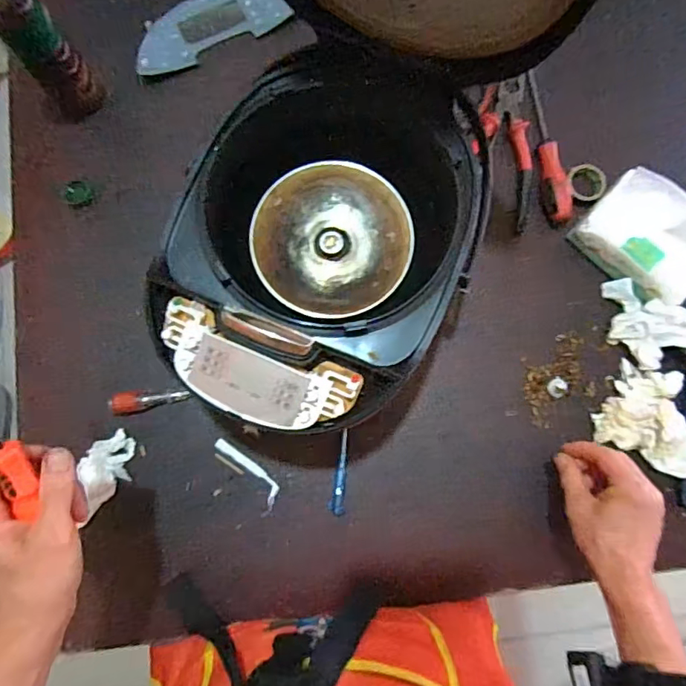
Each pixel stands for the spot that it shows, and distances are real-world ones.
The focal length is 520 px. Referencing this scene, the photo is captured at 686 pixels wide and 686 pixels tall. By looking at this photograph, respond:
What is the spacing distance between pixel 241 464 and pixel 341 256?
10.37 inches

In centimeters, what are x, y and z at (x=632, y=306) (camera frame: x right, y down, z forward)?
(33.8, -4.3, 60.3)

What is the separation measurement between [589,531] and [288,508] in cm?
31.1

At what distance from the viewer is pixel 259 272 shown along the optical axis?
55.8 centimetres

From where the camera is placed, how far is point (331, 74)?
501 millimetres

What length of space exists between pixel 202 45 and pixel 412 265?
1.356 feet

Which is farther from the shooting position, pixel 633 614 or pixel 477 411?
pixel 477 411

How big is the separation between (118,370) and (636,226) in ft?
2.071

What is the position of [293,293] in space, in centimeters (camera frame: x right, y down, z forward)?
(-5.4, -5.4, 56.4)

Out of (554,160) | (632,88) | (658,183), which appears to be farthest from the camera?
(632,88)

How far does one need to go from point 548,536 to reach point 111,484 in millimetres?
496

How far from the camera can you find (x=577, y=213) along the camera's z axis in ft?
2.040

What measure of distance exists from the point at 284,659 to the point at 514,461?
331 millimetres

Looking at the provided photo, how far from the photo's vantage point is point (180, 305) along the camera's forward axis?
0.424m

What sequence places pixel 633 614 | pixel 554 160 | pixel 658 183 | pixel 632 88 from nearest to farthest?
pixel 633 614
pixel 658 183
pixel 554 160
pixel 632 88

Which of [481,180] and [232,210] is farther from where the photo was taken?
[232,210]

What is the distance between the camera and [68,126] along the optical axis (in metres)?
0.622

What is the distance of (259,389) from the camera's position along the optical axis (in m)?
0.424

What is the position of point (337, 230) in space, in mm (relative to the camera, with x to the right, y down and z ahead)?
(-6, -126, 579)

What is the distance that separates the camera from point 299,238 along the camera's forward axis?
57.6 cm

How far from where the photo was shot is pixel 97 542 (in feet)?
1.882

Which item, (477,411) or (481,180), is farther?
(477,411)

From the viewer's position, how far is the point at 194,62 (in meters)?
0.666
